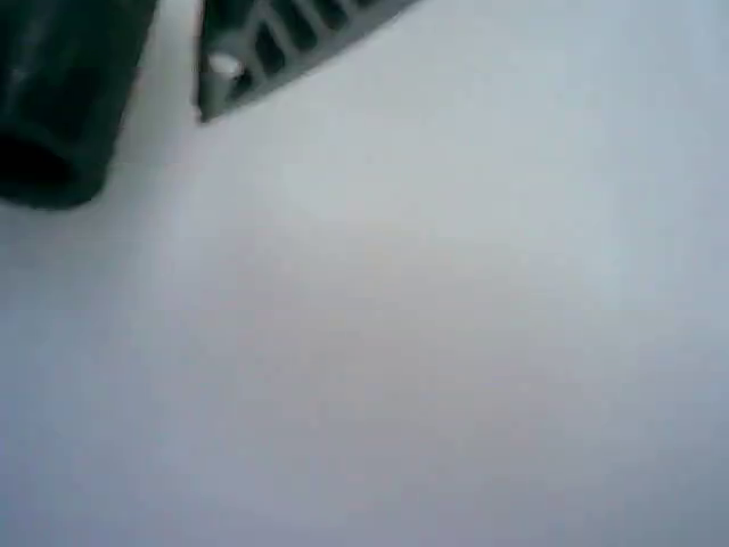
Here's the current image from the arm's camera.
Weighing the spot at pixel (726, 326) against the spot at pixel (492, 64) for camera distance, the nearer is the spot at pixel (492, 64).
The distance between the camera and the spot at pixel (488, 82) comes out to 5.4 inches.
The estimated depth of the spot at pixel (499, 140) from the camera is 5.6 inches.
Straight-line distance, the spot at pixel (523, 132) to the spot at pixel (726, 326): 3.5 inches.
